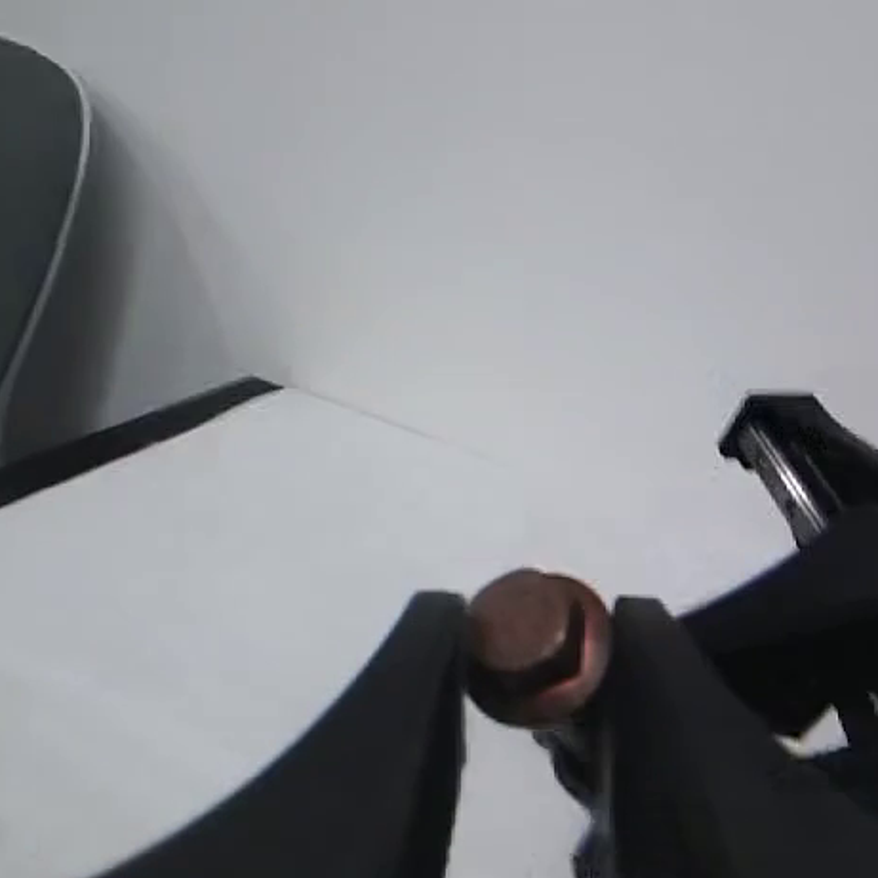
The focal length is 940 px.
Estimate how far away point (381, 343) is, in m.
0.794
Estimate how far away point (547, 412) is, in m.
0.743
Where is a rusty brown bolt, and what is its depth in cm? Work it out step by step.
Position in the image: (538, 627)
Edges: (536, 726), (540, 572)
Apparent size = sqrt((540 - 536)^2 + (726 - 572)^2) = 154 px
Actual size ≈ 1.8 cm
Distance = focal length * actual size / apparent size = 940 * 1.8 / 154 = 11.0 cm
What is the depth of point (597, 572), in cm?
64.6
